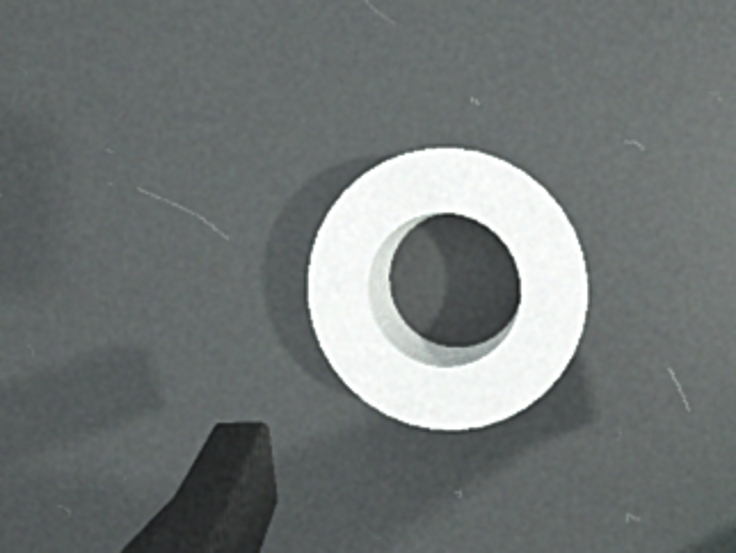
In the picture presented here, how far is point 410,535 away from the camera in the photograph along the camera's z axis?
0.518 ft

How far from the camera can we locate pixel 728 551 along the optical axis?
13.8 cm

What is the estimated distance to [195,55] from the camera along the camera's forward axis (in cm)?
16.0

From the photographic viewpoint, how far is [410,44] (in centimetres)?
14.5

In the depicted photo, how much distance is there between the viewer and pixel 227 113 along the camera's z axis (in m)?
0.159

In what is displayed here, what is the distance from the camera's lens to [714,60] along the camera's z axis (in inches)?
5.03

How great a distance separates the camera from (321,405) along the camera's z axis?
0.161m

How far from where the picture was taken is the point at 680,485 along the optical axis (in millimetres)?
139
